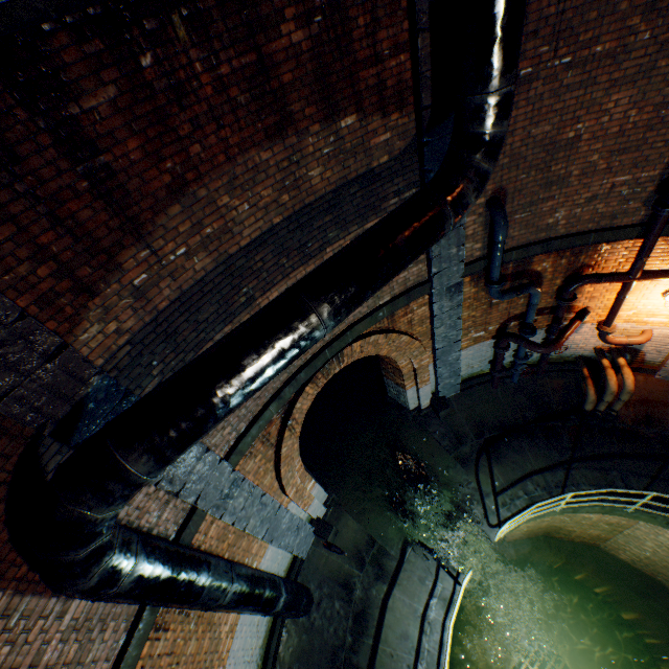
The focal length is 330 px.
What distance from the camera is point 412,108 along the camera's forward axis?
437 centimetres

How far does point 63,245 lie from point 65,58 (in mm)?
1382

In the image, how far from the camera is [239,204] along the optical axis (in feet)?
12.8

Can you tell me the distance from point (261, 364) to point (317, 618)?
7.38 m

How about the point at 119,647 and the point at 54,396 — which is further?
the point at 119,647

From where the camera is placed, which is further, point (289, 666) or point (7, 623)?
point (289, 666)

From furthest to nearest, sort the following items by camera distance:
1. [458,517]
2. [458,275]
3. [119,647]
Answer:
[458,517] → [458,275] → [119,647]

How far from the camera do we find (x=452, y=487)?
8578 millimetres

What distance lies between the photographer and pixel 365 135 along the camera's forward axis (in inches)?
171

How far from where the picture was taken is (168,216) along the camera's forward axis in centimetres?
343

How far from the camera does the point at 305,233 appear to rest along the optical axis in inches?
184

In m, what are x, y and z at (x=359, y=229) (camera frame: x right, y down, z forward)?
(0.38, -1.62, 5.16)

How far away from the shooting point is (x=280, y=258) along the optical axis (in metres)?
4.63

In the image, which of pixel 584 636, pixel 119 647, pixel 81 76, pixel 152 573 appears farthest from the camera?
pixel 584 636

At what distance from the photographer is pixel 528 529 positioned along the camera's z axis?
10523 millimetres

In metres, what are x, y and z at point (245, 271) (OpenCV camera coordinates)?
(-1.16, -0.82, 4.33)

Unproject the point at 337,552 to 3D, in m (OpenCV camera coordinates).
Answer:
(0.06, 5.16, 7.91)

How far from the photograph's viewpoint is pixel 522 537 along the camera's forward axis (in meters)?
11.5

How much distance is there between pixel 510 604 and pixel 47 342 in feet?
65.2

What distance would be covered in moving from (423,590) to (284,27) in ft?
32.3

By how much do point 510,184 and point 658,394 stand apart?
7195mm

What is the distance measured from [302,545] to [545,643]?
13823 millimetres

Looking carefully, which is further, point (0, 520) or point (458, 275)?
point (458, 275)
